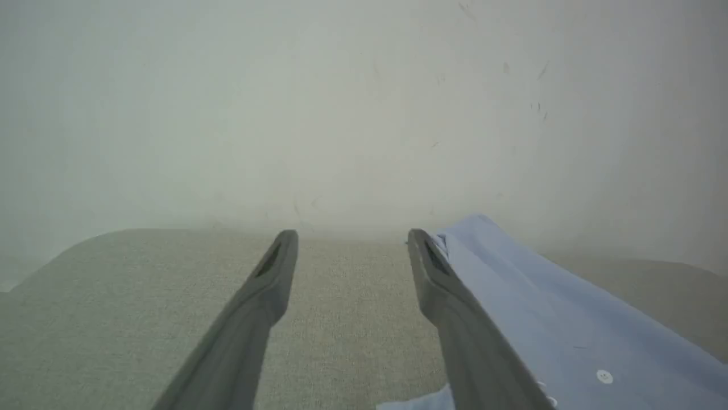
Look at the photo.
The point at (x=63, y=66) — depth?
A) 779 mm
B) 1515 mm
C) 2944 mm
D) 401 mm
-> D
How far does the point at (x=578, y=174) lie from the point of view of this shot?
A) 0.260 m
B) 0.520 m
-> B
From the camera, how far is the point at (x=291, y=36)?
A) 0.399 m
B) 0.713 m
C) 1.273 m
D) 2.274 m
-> A
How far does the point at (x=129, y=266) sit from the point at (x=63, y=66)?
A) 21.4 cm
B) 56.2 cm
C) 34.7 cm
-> C
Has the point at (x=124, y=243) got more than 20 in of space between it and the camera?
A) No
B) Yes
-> A
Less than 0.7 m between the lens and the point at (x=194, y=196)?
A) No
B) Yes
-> B
